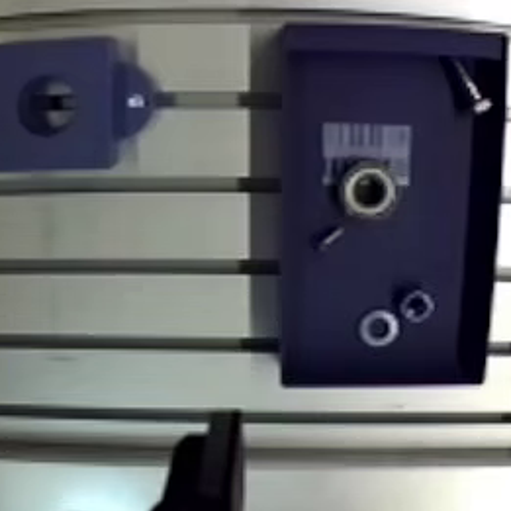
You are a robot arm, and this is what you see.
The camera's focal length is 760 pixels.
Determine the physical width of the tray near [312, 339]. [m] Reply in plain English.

The width of the tray near [312, 339] is 0.126 m.

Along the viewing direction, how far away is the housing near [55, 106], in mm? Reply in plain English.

From the lens, the housing near [55, 106] is about 413 mm away.

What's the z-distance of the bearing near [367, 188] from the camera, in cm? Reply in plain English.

The bearing near [367, 188] sits 42.8 cm from the camera.

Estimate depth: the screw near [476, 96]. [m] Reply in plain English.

The screw near [476, 96] sits 0.399 m from the camera.

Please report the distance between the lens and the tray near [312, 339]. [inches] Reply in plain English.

Along the camera's viewing axis, the tray near [312, 339] is 18.2 in out.

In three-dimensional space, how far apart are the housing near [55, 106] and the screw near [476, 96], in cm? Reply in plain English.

Straight-line distance, the housing near [55, 106] to the screw near [476, 96]: 24.3 cm.

